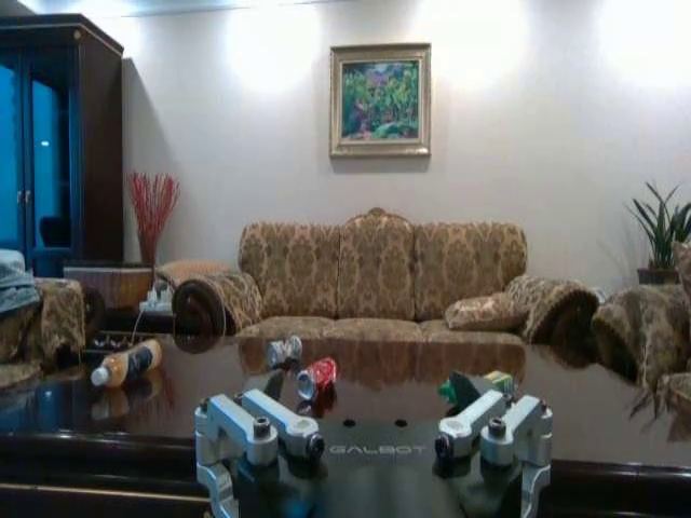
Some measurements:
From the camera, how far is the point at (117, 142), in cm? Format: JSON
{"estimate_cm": 291.0}
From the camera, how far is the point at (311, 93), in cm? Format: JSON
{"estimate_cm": 282.6}
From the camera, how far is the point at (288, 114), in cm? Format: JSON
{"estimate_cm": 284.6}
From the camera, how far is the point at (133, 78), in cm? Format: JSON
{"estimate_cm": 296.6}
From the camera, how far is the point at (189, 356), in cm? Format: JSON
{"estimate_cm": 121.9}
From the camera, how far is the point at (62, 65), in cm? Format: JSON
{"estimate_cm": 259.1}
